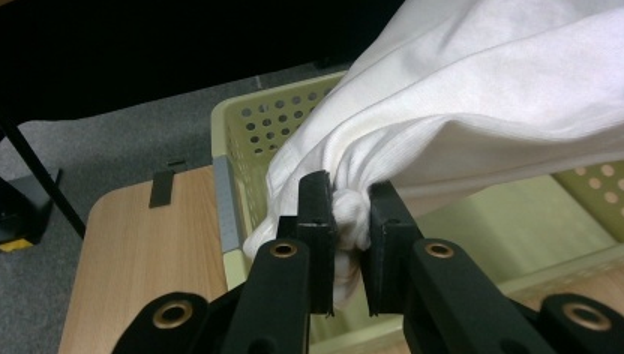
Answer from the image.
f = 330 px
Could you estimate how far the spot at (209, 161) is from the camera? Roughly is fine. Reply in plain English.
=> The z-distance from the camera to the spot at (209, 161) is 1222 mm.
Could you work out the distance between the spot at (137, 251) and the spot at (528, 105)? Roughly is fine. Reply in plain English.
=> The 3D distance between the spot at (137, 251) and the spot at (528, 105) comes to 301 mm.
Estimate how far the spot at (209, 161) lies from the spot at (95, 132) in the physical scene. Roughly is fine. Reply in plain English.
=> The spot at (95, 132) and the spot at (209, 161) are 599 mm apart.
